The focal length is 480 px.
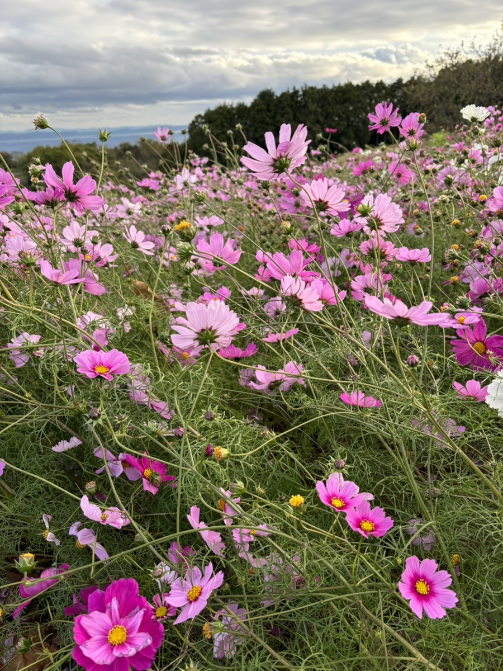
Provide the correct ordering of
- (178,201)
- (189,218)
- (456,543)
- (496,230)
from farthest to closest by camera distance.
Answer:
(178,201) > (189,218) > (496,230) > (456,543)

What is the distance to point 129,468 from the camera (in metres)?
1.00

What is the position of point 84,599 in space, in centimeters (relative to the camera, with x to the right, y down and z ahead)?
(-31, 49, 91)

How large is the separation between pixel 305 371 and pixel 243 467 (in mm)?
230

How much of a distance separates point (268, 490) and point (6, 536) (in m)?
0.56

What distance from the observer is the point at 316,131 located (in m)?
8.29

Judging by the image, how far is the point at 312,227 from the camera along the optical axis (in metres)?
1.35

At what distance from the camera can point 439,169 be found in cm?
247

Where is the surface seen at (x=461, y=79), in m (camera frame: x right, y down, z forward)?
(3.82, -4.66, 8.83)

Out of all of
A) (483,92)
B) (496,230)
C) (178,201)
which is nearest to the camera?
(496,230)

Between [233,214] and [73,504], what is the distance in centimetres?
181

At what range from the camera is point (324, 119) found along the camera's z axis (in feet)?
28.8

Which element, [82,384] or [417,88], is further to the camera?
[417,88]

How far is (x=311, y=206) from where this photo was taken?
938 mm

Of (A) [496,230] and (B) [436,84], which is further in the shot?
(B) [436,84]

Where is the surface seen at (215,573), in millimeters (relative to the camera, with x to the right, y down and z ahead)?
(-65, 429, 874)

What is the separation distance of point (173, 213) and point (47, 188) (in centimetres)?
141

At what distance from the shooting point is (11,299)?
0.95 m

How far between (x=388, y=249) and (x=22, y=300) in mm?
887

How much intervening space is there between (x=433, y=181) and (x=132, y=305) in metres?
2.33

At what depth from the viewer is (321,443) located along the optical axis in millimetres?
1181

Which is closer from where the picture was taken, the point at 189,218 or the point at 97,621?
the point at 97,621

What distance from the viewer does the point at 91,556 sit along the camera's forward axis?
100 cm
